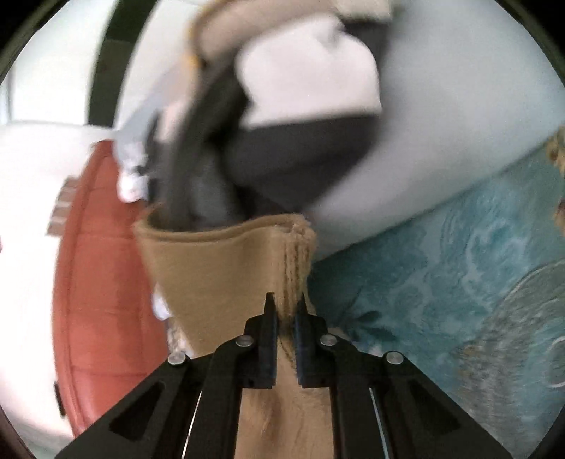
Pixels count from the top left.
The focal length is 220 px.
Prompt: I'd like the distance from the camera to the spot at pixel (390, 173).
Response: I'd estimate 11.7 cm.

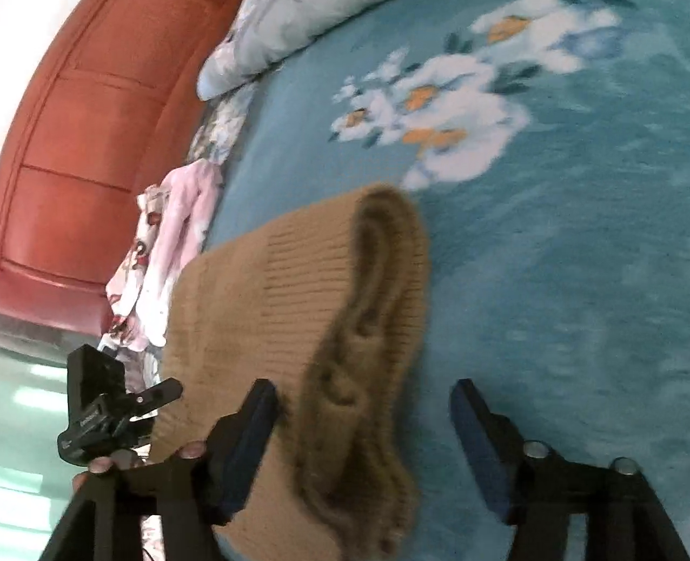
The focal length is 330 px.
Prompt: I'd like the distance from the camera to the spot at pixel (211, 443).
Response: I'd estimate 7.9 cm.

